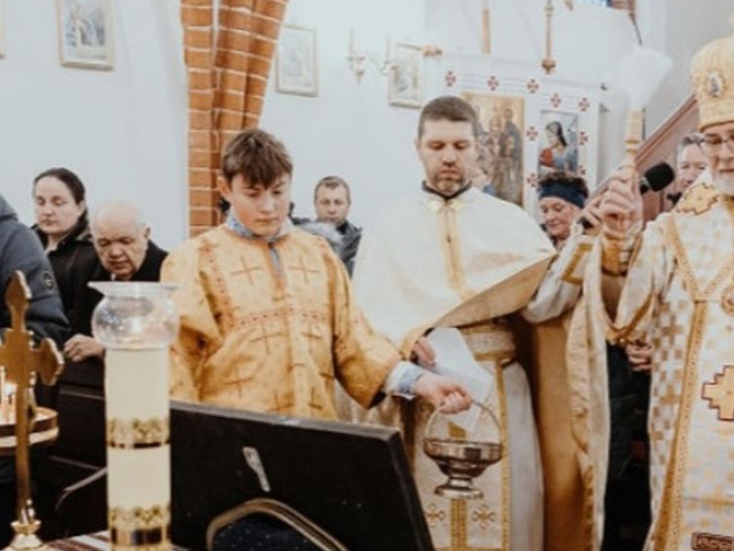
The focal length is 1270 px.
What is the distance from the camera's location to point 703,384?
3.65 m

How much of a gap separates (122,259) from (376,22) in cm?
514

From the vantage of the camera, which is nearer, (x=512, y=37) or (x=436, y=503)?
(x=436, y=503)

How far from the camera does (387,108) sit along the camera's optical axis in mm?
10006

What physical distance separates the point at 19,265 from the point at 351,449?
7.43 ft

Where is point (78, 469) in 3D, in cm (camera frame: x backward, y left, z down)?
(-426, 97, 65)

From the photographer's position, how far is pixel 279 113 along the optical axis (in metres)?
9.21

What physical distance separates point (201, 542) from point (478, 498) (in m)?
1.25

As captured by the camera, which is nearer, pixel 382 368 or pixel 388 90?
pixel 382 368

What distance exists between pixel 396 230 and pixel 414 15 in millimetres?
6513

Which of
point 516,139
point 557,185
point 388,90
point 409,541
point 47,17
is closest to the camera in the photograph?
point 409,541

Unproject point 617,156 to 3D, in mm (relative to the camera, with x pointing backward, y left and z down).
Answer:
(-12620, -2487, -1173)

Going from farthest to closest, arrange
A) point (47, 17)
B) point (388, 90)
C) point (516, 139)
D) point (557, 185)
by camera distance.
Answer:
1. point (516, 139)
2. point (388, 90)
3. point (47, 17)
4. point (557, 185)

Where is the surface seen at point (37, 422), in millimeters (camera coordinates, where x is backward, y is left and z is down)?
(-2346, 604, 271)

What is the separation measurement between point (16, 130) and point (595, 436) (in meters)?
4.68

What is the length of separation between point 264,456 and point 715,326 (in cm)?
185

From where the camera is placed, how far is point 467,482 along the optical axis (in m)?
2.66

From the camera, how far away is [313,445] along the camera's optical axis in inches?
84.4

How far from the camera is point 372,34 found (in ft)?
32.3

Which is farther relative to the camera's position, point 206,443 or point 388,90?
point 388,90

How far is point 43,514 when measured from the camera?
4.17 metres

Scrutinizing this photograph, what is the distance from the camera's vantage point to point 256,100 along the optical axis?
28.3ft

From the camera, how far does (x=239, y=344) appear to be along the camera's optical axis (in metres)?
3.38
